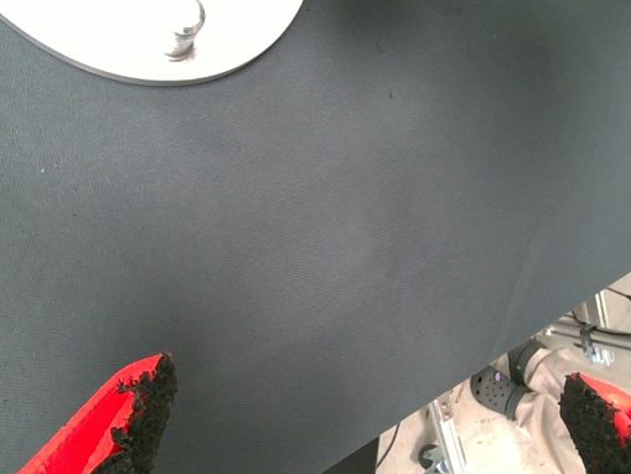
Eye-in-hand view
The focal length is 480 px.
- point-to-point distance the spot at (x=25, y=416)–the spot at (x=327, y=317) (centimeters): 11.6
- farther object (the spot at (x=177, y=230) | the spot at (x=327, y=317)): spot at (x=327, y=317)
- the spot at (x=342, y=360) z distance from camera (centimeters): 21.1
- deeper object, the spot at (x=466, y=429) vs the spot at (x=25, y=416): spot at (x=466, y=429)
